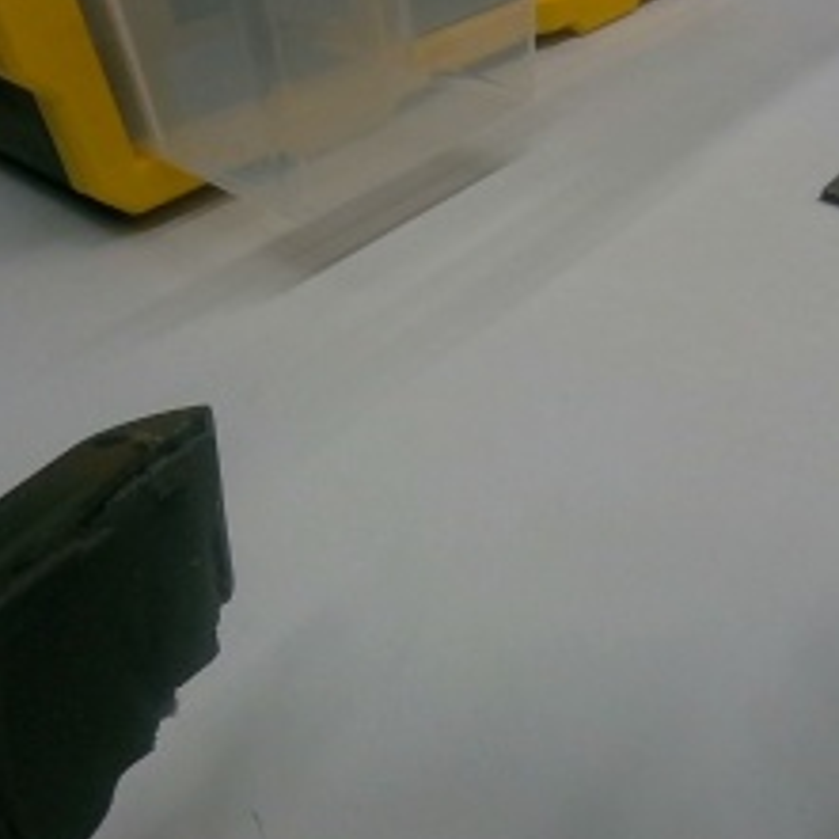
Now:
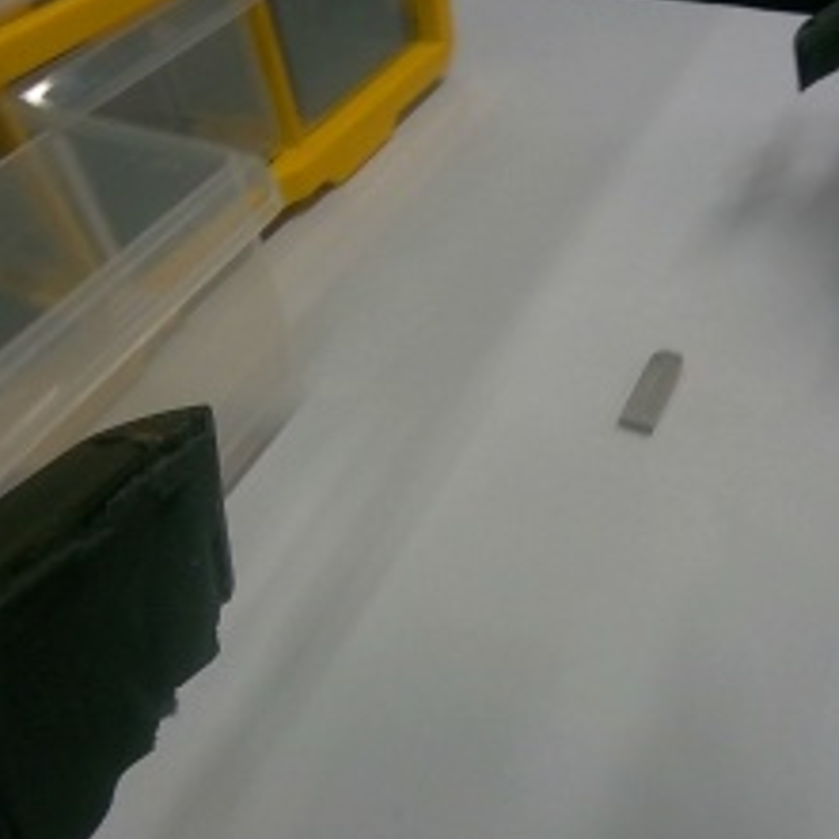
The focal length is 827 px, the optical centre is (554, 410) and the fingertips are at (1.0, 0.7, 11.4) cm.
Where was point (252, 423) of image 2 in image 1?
[475, 159]
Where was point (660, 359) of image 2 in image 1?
out of view
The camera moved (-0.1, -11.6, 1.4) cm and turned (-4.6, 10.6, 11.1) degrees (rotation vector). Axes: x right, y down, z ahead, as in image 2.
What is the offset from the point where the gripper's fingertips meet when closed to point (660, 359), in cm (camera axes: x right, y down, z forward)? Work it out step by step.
In image 1: out of view, so can't triangulate
Depth ≈ 30.4 cm
Right of the camera = (x - centre x) × depth / focal length = (660 - 554) × 30.4 / 827 = 3.9 cm
Down from the camera = (y - centre y) × depth / focal length = (359 - 410) × 30.4 / 827 = -1.9 cm
From the fingertips = (right, down, depth) - fingertips = (3.9, -1.9, 30.4) - (1.0, 0.7, 11.4) = (2.9, -2.6, 19.0) cm
Between the fingers? no
